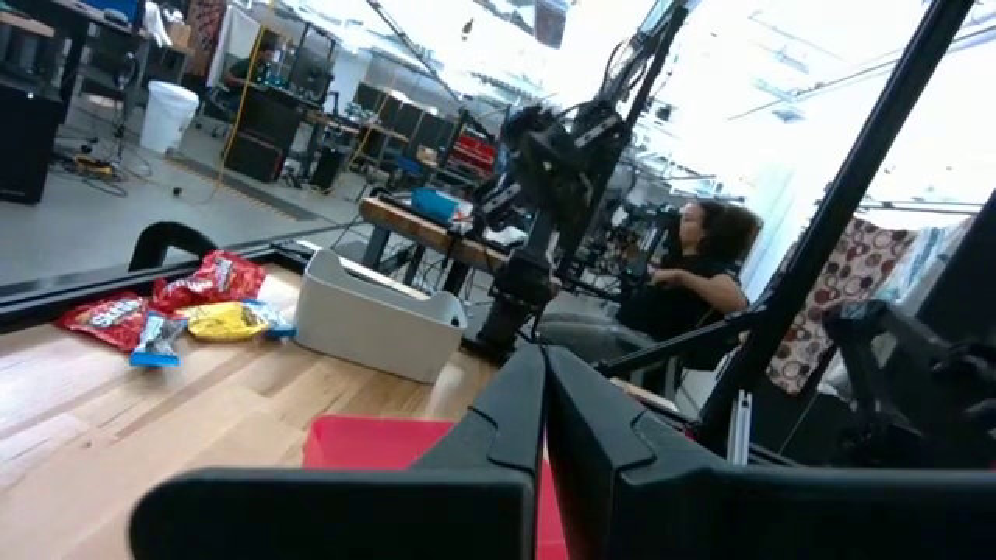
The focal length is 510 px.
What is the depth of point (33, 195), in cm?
262.0
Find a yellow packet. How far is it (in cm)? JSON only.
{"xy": [226, 321], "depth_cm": 51.3}
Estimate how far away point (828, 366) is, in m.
2.897
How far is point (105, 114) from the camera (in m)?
4.429
